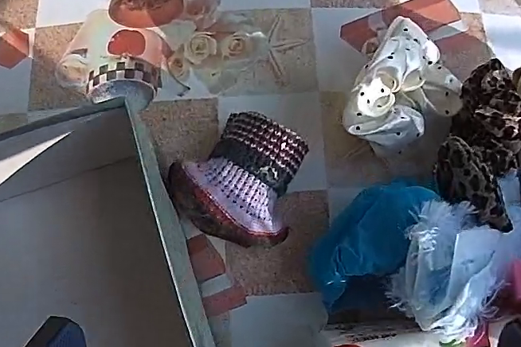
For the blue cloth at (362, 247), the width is 1.8 in.
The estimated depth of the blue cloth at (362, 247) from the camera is 9.9 in.
